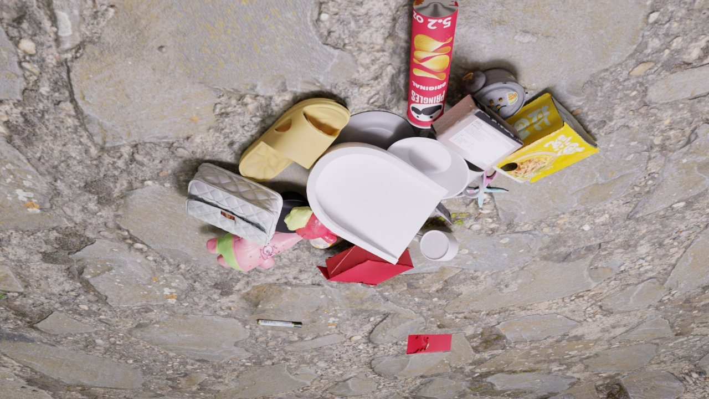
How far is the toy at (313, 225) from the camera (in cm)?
110.1
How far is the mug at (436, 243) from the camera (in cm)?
126.7
